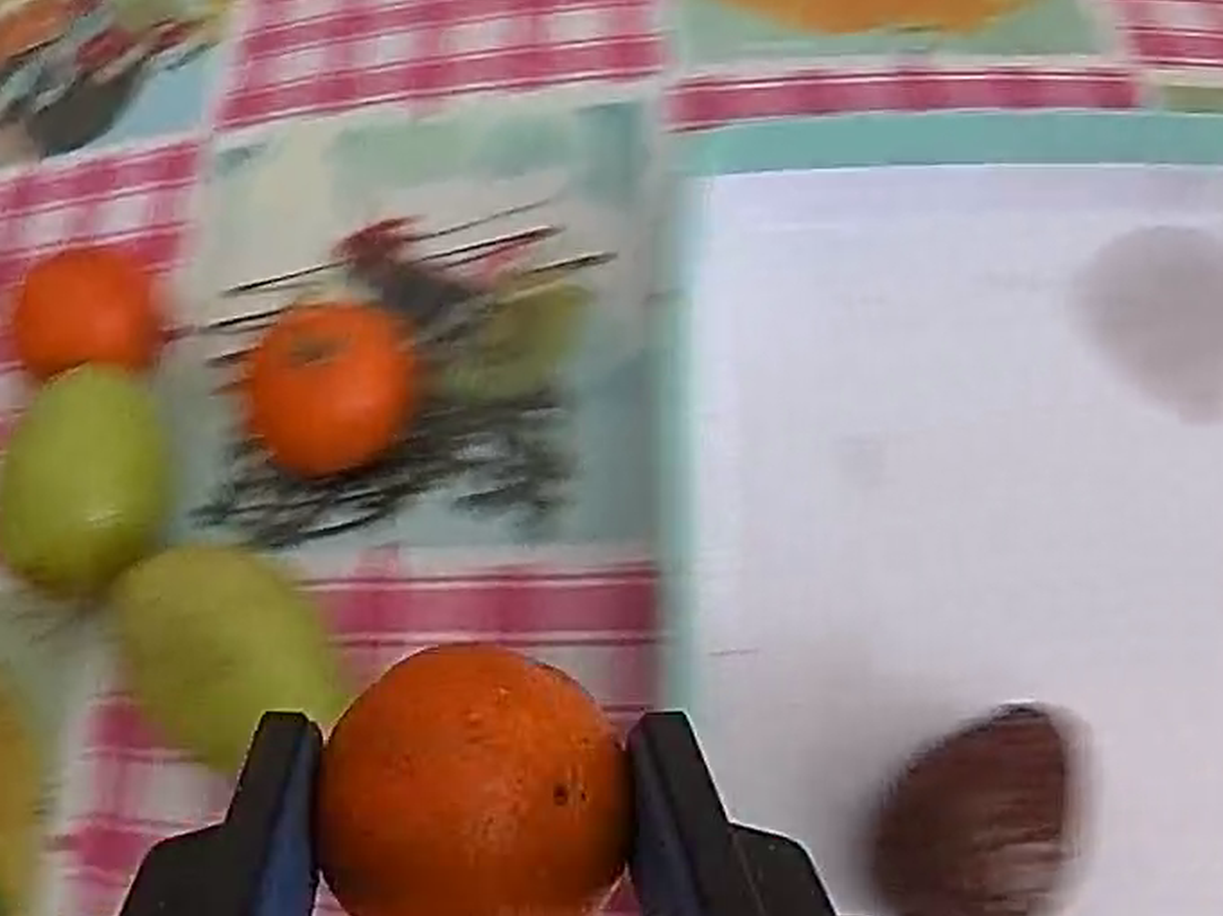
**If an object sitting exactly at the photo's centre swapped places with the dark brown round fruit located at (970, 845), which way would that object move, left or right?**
right

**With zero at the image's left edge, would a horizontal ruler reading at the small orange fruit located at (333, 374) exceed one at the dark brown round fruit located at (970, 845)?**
no

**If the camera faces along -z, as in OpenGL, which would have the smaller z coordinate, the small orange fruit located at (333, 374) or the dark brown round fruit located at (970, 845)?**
the small orange fruit

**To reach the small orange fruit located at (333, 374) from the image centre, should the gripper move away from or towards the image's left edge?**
towards

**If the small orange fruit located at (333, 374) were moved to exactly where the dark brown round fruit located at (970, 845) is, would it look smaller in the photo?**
no

